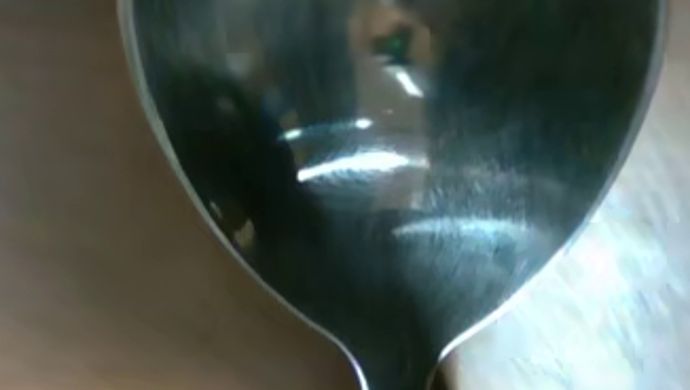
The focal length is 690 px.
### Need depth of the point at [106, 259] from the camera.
83 mm

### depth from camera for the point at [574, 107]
69 mm

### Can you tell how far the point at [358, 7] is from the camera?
66 mm

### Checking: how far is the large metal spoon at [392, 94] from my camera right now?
70 mm

